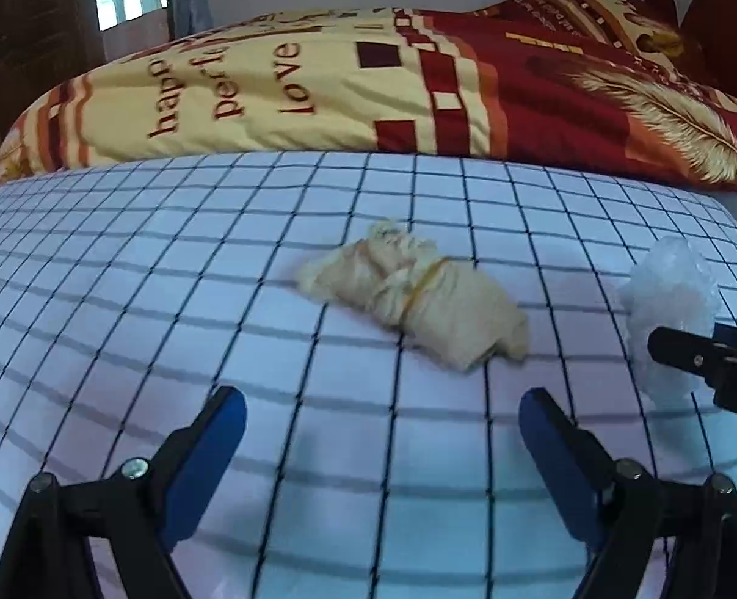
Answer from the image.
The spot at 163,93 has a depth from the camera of thirty-seven centimetres.
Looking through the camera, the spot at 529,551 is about twelve centimetres away.
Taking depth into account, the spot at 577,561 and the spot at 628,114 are forty-five centimetres apart.
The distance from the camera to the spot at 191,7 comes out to one hundred twenty-one centimetres.
